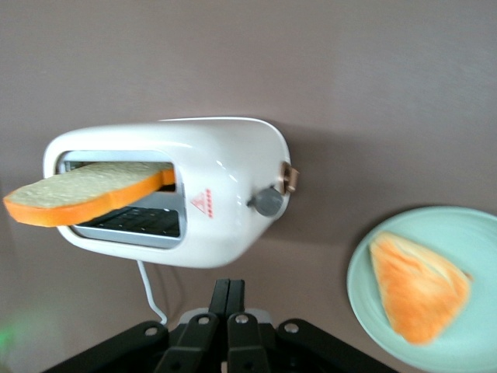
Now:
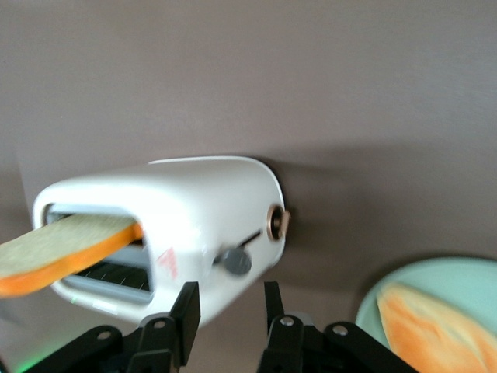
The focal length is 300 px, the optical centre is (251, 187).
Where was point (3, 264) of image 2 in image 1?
[42, 201]
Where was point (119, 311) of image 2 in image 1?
[143, 256]
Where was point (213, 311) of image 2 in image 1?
[242, 249]
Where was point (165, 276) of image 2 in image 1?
[199, 217]
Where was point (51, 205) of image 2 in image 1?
[67, 153]
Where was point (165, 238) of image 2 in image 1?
[204, 180]
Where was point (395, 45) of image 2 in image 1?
[399, 21]
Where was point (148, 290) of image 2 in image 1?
[178, 233]
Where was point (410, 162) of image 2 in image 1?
[404, 126]
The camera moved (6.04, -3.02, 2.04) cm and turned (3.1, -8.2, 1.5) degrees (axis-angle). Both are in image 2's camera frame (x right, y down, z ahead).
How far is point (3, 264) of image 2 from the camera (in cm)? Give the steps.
Match in image 1: (42, 201)
Lens distortion: small
Without the rotation = (42, 201) rotated by (-3.1, 8.2, -1.5) degrees = (100, 220)
Disparity in x = 100 − 3 = 97 px
Pixels from centre = 100 − 251 = -151 px
Depth = (focal length × move right − pixels from centre × move ahead) / disparity = (300 × 6.04 − (-151) × 2.04) / 97 = (1812 − (-308.04)) / 97 = 2120.04 / 97 = 21.9 cm
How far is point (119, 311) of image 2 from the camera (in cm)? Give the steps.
Match in image 1: (143, 256)
Lens distortion: small
Without the rotation = (143, 256) rotated by (-3.1, 8.2, -1.5) degrees = (190, 272)
Disparity in x = 190 − 119 = 71 px
Pixels from centre = 190 − 251 = -61 px
Depth = (focal length × move right − pixels from centre × move ahead) / disparity = (300 × 6.04 − (-61) × 2.04) / 71 = (1812 − (-124.44)) / 71 = 1936.44 / 71 = 27.3 cm
